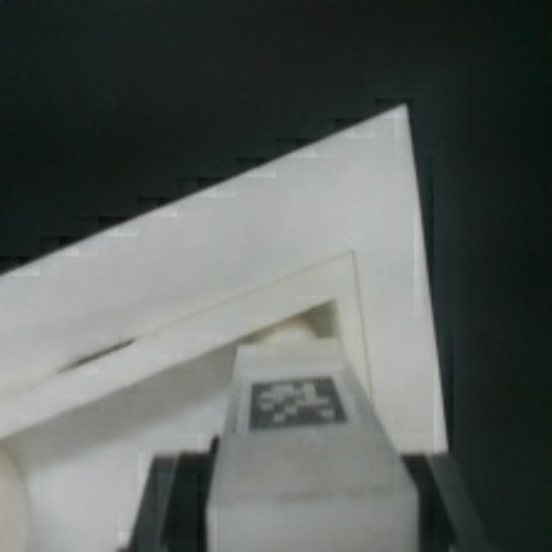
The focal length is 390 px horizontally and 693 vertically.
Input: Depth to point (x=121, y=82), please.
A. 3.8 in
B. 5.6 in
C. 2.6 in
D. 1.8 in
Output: B
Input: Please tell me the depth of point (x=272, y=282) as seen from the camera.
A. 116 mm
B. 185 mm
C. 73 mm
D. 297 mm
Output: A
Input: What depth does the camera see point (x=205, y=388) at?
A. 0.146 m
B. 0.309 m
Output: A
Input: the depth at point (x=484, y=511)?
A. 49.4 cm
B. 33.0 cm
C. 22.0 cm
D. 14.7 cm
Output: D
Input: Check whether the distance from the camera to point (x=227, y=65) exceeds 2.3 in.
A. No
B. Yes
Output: B
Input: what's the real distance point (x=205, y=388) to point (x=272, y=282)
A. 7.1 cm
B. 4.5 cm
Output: B
